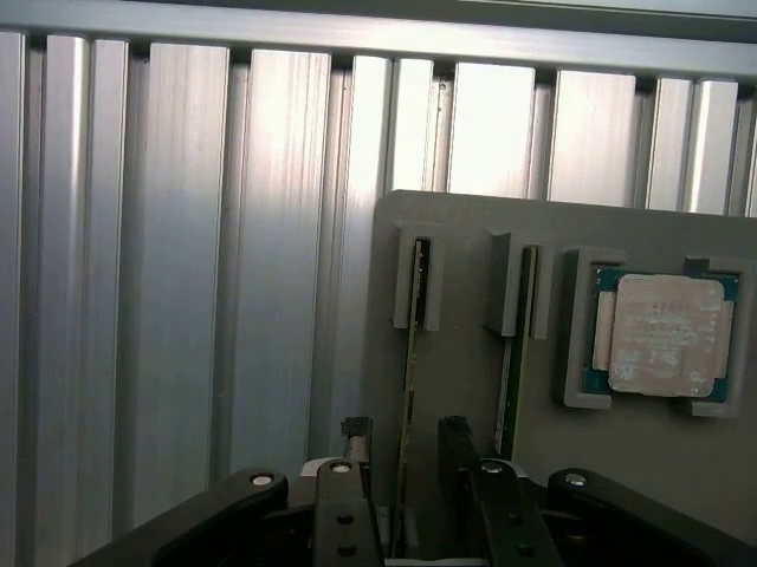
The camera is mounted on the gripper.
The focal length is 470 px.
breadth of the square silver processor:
38 millimeters
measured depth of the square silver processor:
164 millimeters
